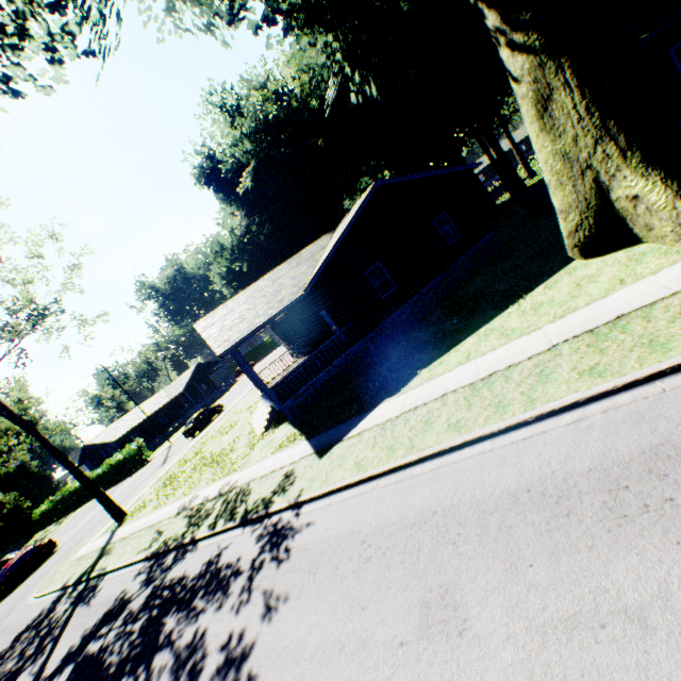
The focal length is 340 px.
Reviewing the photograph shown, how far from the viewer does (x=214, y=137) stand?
26.9 m

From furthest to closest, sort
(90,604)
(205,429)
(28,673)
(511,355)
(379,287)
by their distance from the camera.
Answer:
(205,429) > (379,287) > (90,604) > (28,673) > (511,355)

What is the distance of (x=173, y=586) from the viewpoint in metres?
9.45

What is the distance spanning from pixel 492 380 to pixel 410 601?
4.93m

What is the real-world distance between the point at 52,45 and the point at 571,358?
18.9 meters

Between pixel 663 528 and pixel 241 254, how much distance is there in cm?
3063

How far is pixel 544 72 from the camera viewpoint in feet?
29.2

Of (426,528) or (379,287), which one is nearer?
(426,528)

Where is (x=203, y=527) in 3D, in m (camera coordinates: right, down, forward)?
(-4.61, 6.30, 11.49)

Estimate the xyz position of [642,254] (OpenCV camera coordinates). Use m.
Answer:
(7.70, -2.19, 8.70)

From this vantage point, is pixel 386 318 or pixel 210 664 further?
pixel 386 318

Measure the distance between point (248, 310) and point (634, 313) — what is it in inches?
556

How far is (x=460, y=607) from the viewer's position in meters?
4.20

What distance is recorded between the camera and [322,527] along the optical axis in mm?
7426

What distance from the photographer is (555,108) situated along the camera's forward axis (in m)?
9.17

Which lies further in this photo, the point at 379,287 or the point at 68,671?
the point at 379,287

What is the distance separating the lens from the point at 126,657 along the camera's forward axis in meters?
7.95

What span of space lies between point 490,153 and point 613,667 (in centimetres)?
3895

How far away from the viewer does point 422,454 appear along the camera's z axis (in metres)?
7.16

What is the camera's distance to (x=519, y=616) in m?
3.72

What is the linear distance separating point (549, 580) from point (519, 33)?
12.0m

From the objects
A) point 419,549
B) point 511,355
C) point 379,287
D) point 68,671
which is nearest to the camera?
point 419,549

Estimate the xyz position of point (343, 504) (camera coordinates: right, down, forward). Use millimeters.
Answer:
(60, 3704, 7672)
